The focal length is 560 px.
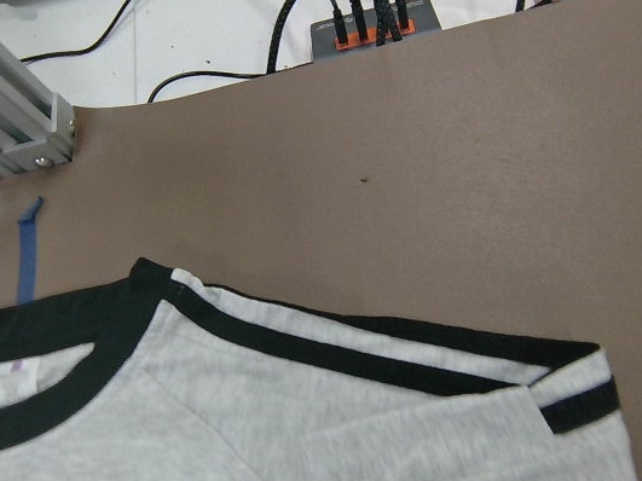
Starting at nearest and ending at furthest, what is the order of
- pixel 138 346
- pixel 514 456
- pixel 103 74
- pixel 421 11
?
pixel 514 456, pixel 138 346, pixel 421 11, pixel 103 74

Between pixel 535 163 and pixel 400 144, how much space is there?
6.6 centimetres

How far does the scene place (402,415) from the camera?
0.750ft

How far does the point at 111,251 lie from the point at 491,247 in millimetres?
192

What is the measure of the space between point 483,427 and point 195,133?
21.0cm

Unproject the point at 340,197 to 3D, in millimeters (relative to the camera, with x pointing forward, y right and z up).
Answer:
(282, 10, 22)

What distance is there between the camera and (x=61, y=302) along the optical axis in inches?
11.26

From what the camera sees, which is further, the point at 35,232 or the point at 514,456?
the point at 35,232

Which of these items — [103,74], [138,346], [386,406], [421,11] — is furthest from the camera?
[103,74]

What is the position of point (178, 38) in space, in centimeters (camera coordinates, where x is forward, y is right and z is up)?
(48.2, -12.2, 17.4)

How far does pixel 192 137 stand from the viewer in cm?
31.1

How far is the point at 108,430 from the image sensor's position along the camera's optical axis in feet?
0.844

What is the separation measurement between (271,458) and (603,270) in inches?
6.53

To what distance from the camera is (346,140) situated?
0.961 feet

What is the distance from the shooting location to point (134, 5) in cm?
50.7

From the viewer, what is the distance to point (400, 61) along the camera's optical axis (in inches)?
11.99

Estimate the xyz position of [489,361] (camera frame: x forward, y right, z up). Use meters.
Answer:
(0.234, 0.071, -0.051)

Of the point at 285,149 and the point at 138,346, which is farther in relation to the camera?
the point at 285,149

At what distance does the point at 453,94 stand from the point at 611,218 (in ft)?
0.323

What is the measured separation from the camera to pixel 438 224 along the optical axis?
0.875ft

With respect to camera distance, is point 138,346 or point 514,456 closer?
point 514,456

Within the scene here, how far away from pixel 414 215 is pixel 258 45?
0.851 ft

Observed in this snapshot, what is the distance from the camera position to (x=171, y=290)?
27.0 cm
